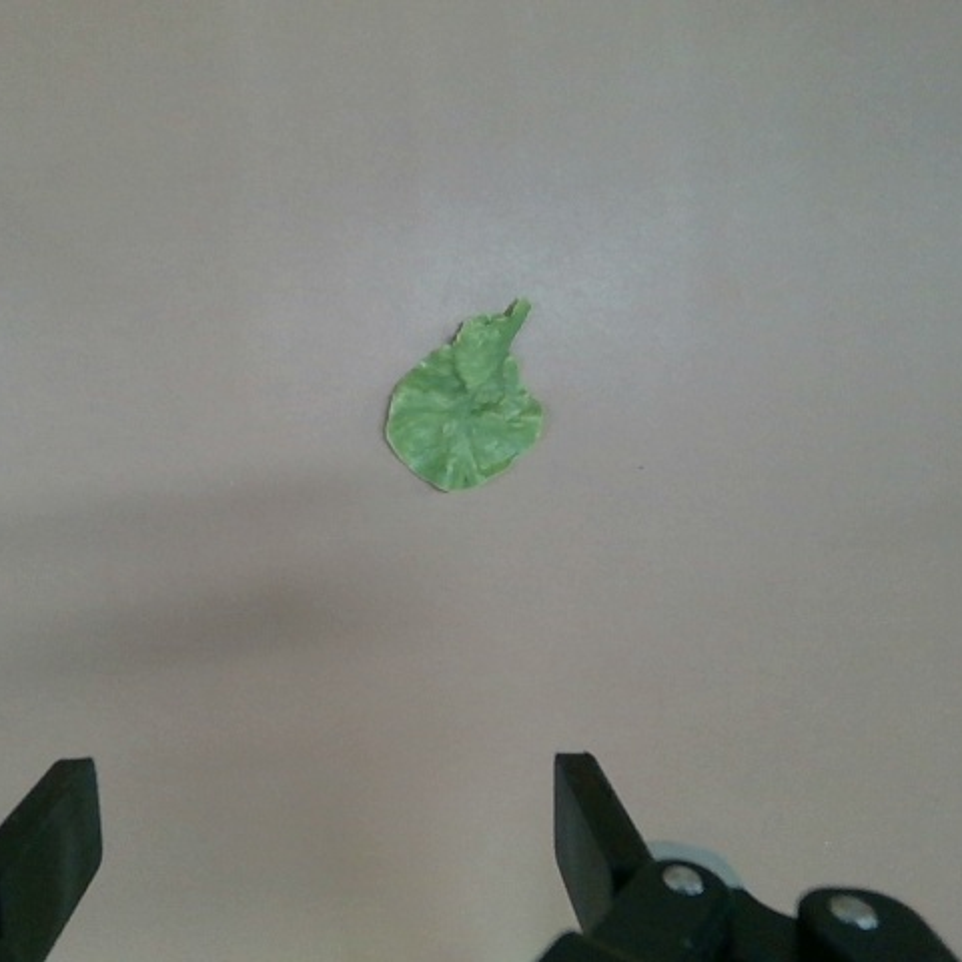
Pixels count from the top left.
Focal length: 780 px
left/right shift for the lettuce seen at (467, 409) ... Right 8.1 centimeters
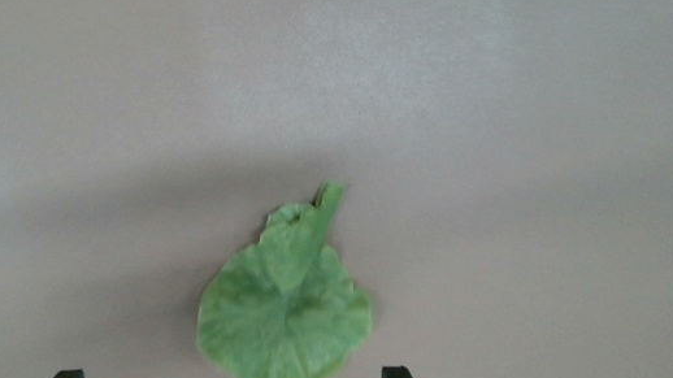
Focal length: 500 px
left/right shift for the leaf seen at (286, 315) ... Right 2.5 centimeters
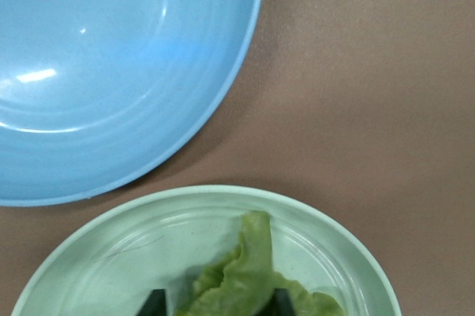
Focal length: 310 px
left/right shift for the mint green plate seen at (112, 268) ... Left 5.7 centimeters
